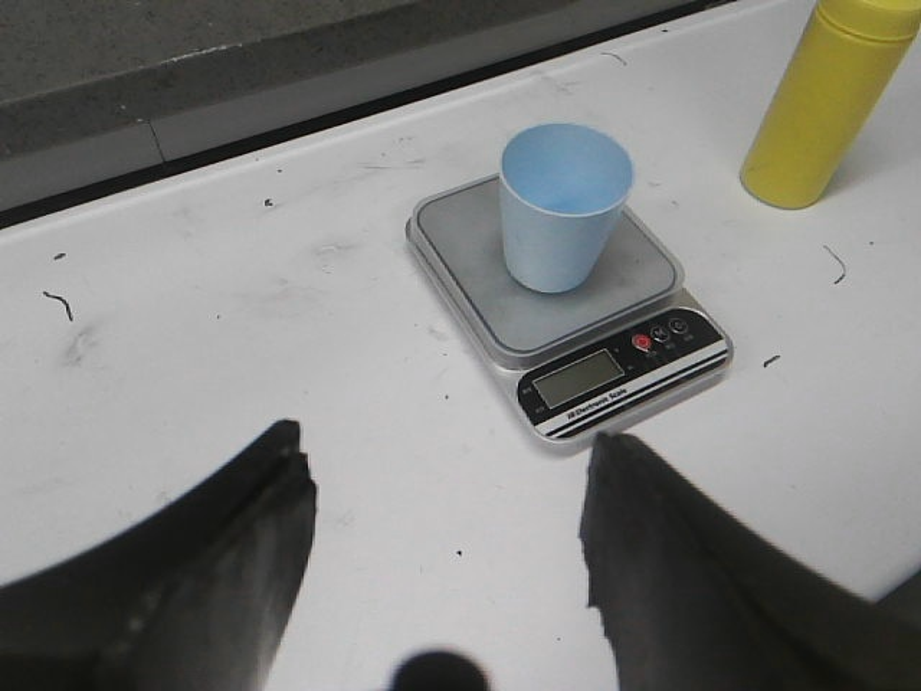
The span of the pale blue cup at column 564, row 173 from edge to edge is 6.6 cm.
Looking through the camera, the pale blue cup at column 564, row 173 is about 43.2 cm away.
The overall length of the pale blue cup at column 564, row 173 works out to 9.8 cm.
